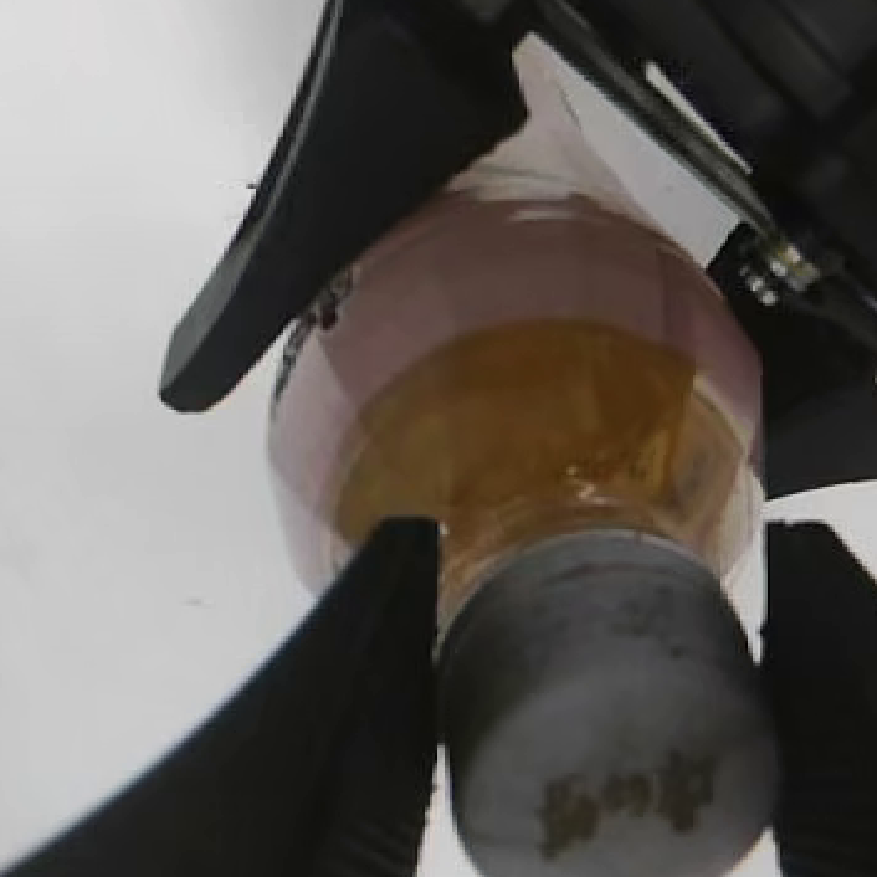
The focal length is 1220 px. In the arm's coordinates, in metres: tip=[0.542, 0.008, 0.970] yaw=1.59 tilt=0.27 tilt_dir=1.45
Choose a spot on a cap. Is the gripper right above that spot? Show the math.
Cap: pixel (612, 758)
Going straight down, the gripper lands at: (608, 624)
Offset right in the picture ~ -0.007 m
Offset up in the picture ~ 0.009 m (measured parallel to the ground, though from here the point appears below the landing spot)
Picture right, in the arm's axes = (cos(yaw), sin(yaw)) = (cos(1.59), sin(1.59)) = (-0.019, 1.000)
Picture up, in the arm's axes = (-sin(yaw), cos(yaw)) = (-1.000, -0.019)
Move = offset right * picture right + offset up * picture up = -0.007 * (-0.019, 1.000) + 0.009 * (-1.000, -0.019) = (-0.009, -0.007) m
Goal = tip + move = (0.542, 0.008) + (-0.009, -0.007) = (0.533, 0.001) m
Distance to move = sqrt((-0.009)**2 + (-0.007)**2) = 0.011 m
Lined up (within 0.02 m)? 0.011 < 0.02, so yes
